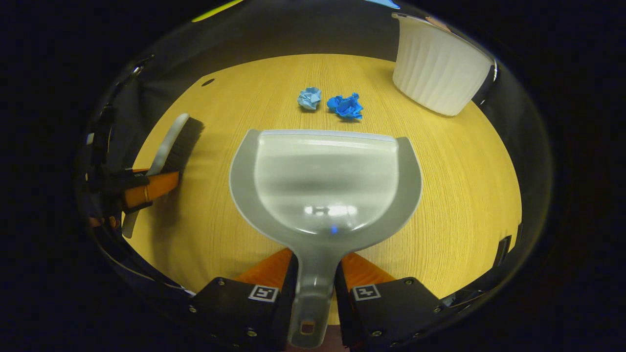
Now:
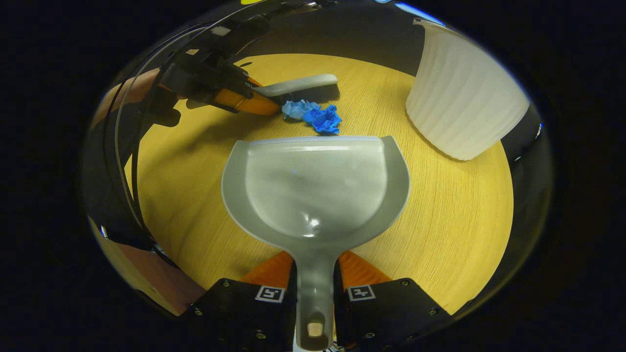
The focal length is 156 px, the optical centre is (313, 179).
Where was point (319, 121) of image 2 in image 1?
[343, 108]
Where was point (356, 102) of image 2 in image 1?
[352, 87]
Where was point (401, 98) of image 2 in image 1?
[380, 76]
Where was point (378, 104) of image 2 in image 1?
[369, 85]
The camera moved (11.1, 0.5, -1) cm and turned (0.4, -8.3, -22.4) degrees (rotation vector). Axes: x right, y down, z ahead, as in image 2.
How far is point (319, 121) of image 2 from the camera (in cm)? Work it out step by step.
Same point in image 1: (343, 108)
Lens distortion: too large to triangulate
Depth ~ 21.5 cm
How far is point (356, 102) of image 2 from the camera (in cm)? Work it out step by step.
Same point in image 1: (352, 87)
Lens distortion: too large to triangulate
Depth ~ 25.3 cm
